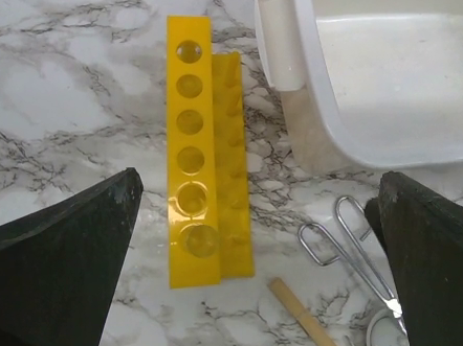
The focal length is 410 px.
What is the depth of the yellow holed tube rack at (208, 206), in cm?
34.8
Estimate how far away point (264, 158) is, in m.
0.439
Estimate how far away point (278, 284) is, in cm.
39.3
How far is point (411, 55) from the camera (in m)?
0.505
